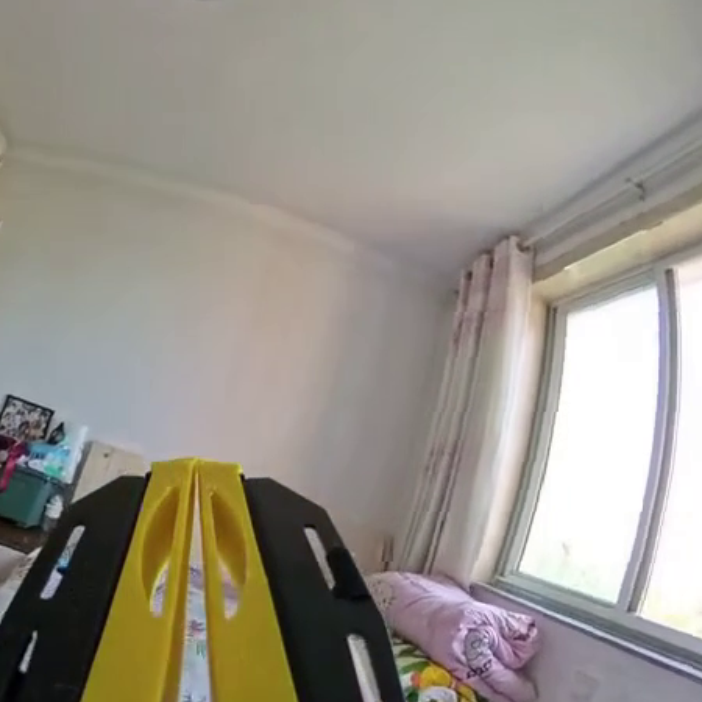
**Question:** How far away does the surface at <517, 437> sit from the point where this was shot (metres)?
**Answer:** 3.62 m

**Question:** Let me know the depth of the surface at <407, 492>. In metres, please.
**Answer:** 4.45 m

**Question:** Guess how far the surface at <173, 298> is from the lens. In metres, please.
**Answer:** 4.14 m

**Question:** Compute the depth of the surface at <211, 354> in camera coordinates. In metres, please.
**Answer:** 4.12 m

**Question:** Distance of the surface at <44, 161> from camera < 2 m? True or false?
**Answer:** False

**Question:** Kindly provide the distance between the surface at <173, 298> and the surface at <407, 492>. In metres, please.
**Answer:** 3.00 m

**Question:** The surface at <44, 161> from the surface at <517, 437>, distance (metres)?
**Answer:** 5.39 m

